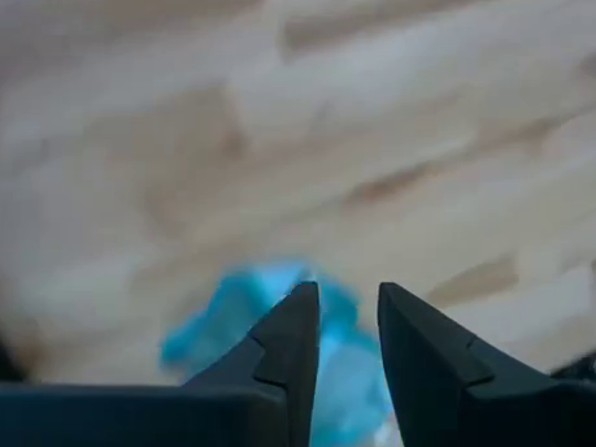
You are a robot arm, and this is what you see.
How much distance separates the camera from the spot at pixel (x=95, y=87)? 9.4 in.
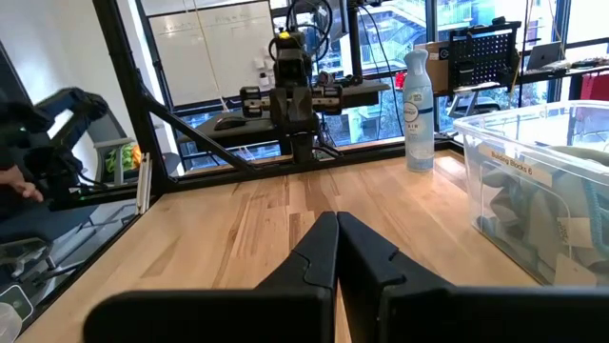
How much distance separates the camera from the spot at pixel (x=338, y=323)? 12.1 in.
